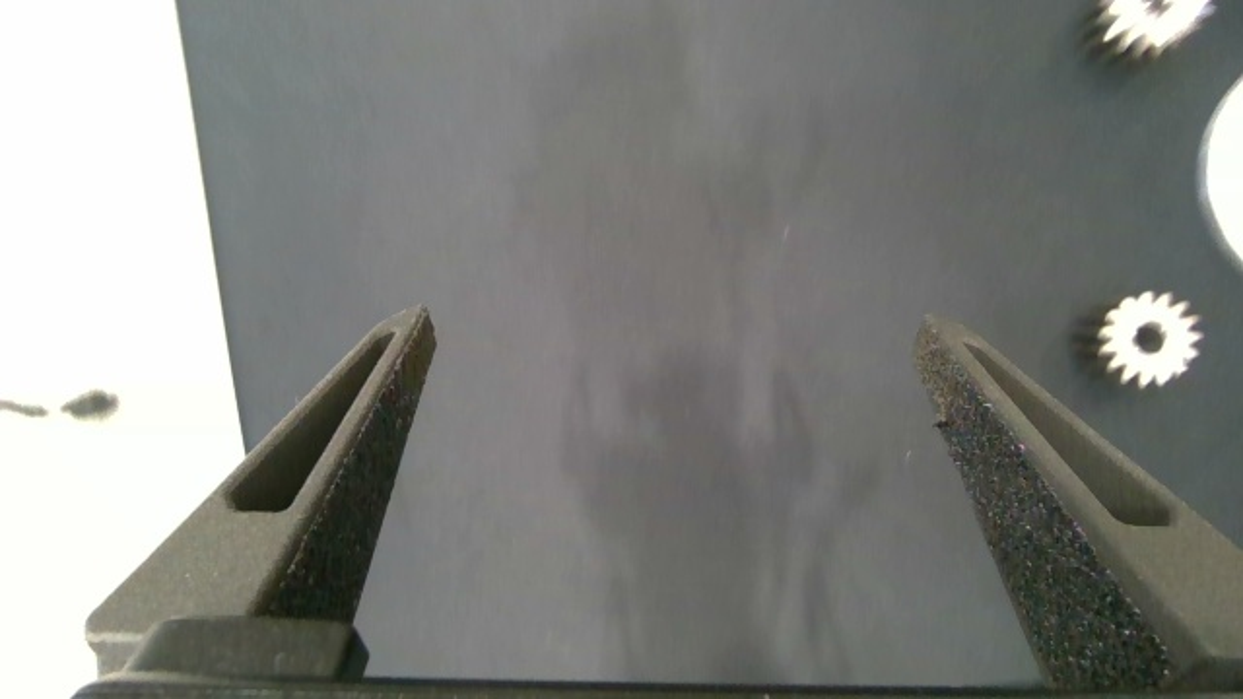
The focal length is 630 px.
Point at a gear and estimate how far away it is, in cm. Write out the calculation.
Location: (1146, 332)
Edges: (1108, 363), (1188, 315)
Size in the image = sqrt((1188 - 1108)**2 + (363 - 315)**2) = 93 px
Actual size ~ 4.3 cm
Depth = focal length * actual size / size in the image = 630 * 4.3 / 93 = 29.1 cm
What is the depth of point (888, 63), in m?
0.324
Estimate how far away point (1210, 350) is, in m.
0.310
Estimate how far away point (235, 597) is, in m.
0.066
